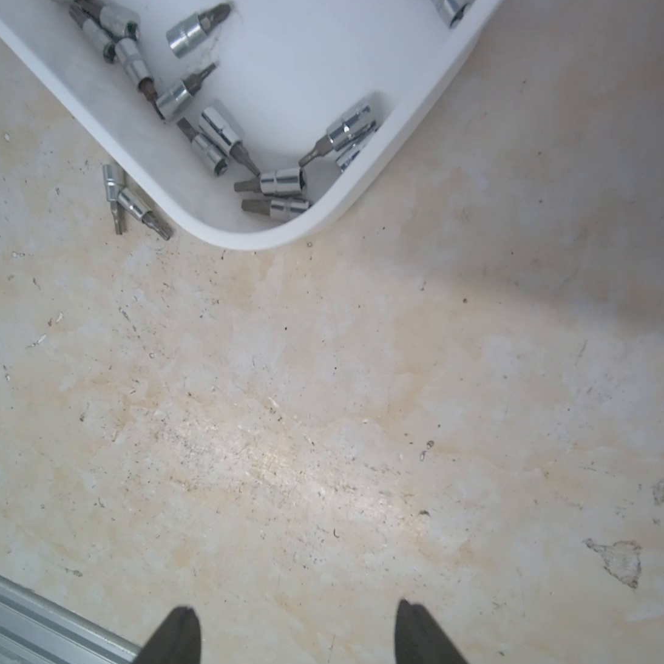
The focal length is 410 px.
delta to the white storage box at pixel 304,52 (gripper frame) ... Right: 0.0 in; up: 5.1 in; forward: 6.9 in.
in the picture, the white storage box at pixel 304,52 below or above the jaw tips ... Above.
